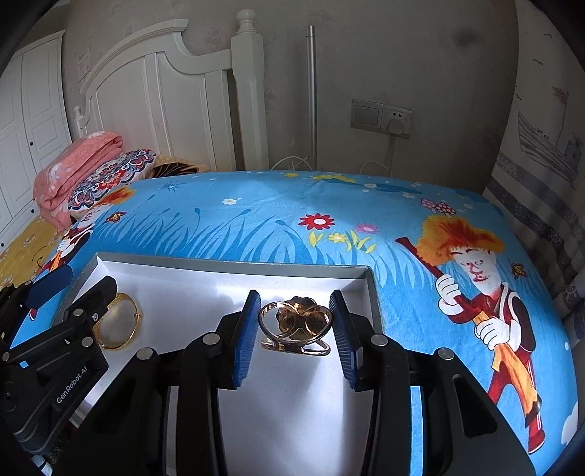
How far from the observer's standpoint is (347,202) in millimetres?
304

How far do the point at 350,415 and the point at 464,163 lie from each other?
2.381 feet

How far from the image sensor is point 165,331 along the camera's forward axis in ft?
0.52

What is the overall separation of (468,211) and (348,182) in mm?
216

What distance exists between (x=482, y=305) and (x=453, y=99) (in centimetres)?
58.7

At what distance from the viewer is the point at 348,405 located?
0.385 ft

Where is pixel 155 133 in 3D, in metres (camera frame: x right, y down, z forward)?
(-0.606, -0.471, 0.763)

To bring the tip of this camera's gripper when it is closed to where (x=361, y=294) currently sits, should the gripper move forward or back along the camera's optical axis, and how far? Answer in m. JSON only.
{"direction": "forward", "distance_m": 0.045}

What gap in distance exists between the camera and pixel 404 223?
265mm

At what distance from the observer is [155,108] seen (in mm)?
683

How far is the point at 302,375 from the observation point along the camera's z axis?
136 mm

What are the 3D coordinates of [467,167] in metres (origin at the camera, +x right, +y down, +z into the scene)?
(0.536, -0.231, 0.519)

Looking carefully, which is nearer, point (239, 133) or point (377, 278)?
point (377, 278)

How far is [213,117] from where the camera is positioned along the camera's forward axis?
0.65 m

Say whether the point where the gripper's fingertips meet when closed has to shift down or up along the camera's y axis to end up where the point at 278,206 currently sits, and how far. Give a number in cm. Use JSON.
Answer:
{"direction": "up", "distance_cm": 8.4}

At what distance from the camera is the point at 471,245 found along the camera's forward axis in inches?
9.12

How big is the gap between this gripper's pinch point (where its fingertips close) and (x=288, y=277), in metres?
0.05

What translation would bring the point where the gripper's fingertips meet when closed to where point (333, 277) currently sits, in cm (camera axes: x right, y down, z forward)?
(3.0, -0.8, 5.0)

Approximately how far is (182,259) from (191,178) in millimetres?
242

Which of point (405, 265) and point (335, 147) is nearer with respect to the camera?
point (405, 265)

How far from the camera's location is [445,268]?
205 millimetres

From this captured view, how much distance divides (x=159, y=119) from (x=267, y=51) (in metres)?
0.53

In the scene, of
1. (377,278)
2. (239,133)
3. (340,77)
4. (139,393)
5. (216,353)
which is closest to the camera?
(139,393)

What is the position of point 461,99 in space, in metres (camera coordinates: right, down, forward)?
(0.469, -0.402, 0.404)

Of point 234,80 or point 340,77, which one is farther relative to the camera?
point 234,80

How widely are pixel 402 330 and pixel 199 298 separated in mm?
173

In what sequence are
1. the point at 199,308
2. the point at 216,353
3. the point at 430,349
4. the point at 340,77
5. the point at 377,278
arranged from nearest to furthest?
the point at 216,353
the point at 430,349
the point at 199,308
the point at 377,278
the point at 340,77
